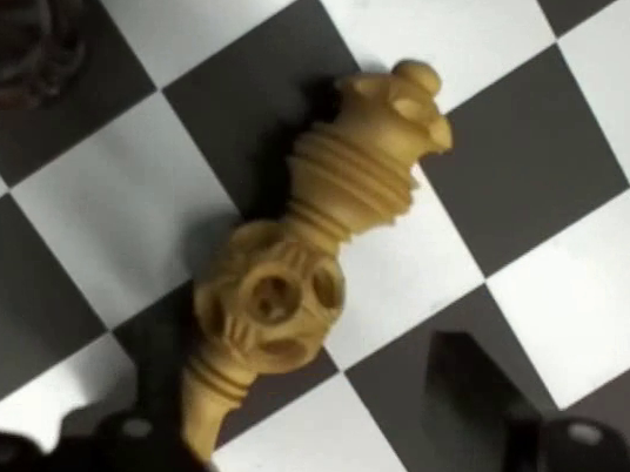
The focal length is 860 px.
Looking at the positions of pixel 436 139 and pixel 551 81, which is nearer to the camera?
pixel 436 139

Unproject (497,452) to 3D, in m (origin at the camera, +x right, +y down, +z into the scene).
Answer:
(0.028, 0.034, 0.141)

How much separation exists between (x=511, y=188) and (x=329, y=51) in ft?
0.174

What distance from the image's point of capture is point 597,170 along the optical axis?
0.700 ft

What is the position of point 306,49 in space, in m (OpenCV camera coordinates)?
(-0.003, -0.040, 0.192)

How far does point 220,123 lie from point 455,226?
59 mm

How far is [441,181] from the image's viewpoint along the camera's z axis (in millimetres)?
205

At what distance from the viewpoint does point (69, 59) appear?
0.142 meters

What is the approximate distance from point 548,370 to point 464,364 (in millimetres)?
70

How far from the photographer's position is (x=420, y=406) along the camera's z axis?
213 mm

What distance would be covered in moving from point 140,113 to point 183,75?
1.2 cm

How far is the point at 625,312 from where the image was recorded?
22.1 cm

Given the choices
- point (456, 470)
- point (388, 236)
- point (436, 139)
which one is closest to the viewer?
point (456, 470)

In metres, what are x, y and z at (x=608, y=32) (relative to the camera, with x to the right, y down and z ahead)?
(0.063, -0.044, 0.208)

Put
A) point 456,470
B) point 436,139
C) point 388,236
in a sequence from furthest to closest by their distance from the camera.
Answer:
point 388,236, point 436,139, point 456,470

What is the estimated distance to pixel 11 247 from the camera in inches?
7.17

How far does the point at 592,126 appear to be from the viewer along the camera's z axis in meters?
0.211

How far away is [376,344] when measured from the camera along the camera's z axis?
20.7 centimetres

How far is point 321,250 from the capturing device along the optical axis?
0.180 m

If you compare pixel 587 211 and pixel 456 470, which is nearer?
pixel 456 470

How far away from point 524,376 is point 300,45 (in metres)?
0.096

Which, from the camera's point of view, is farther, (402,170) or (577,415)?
(577,415)

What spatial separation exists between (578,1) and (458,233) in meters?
0.056
